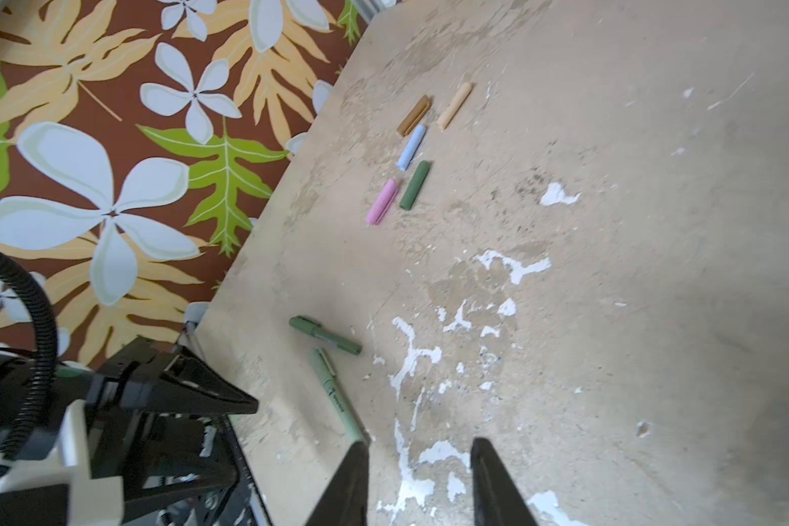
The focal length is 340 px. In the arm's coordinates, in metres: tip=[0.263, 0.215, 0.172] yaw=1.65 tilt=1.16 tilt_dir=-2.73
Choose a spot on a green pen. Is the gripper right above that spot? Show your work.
Green pen: at (320, 362)
Spot straight below the gripper: (574, 481)
Error right in the picture ≈ -0.237 m
Error up in the picture ≈ 0.111 m
Picture right, in the arm's axes = (cos(yaw), sin(yaw)) = (cos(1.65), sin(1.65)) = (-0.079, 0.997)
Picture up, in the arm's axes = (-sin(yaw), cos(yaw)) = (-0.997, -0.079)
Move = error right * picture right + error up * picture up = -0.237 * (-0.079, 0.997) + 0.111 * (-0.997, -0.079) = (-0.092, -0.245) m
Target = tip + move = (0.263, 0.215) + (-0.092, -0.245) = (0.171, -0.030) m
Distance to move = sqrt((-0.092)^2 + (-0.245)^2) = 0.262 m
Lined up (within 0.02 m)? 0.262 >= 0.02, so no
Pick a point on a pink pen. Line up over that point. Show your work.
Pink pen: at (387, 194)
Spot straight below the gripper: (574, 481)
Error right in the picture ≈ -0.141 m
Error up in the picture ≈ 0.284 m
Picture right, in the arm's axes = (cos(yaw), sin(yaw)) = (cos(1.65), sin(1.65)) = (-0.079, 0.997)
Picture up, in the arm's axes = (-sin(yaw), cos(yaw)) = (-0.997, -0.079)
Move = error right * picture right + error up * picture up = -0.141 * (-0.079, 0.997) + 0.284 * (-0.997, -0.079) = (-0.272, -0.163) m
Target = tip + move = (0.263, 0.215) + (-0.272, -0.163) = (-0.009, 0.052) m
Distance to move = sqrt((-0.272)^2 + (-0.163)^2) = 0.317 m
Lined up before moving (within 0.02 m)? 0.317 >= 0.02, so no
